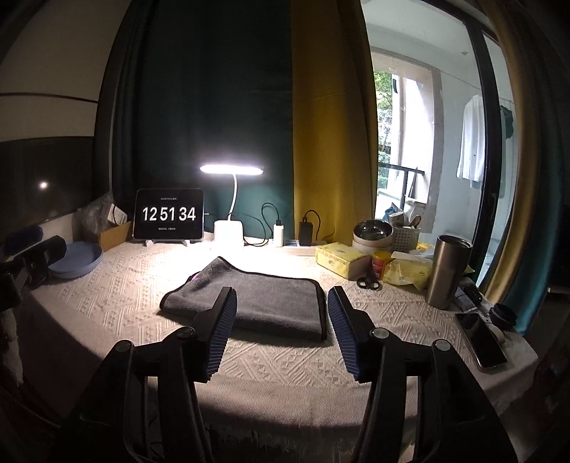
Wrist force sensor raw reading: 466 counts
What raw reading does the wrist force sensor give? The wrist force sensor reads 466 counts.
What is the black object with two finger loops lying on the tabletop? A pair of scissors
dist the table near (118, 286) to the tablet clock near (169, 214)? 13.0 in
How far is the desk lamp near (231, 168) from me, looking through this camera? 20.6 in
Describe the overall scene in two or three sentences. A table covered with a pale patterned cloth stands in front of dark and yellow curtains, with a dark grey cloth lying spread out in the middle. Various household items sit around its edges, and black gripper fingers reach in from the bottom of the view. To the right, glass panels look out on a bright area with hanging clothes.
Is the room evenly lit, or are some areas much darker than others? Unevenly lit, with dark edges
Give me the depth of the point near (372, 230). 24.2 in
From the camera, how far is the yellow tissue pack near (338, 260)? 21.1 in
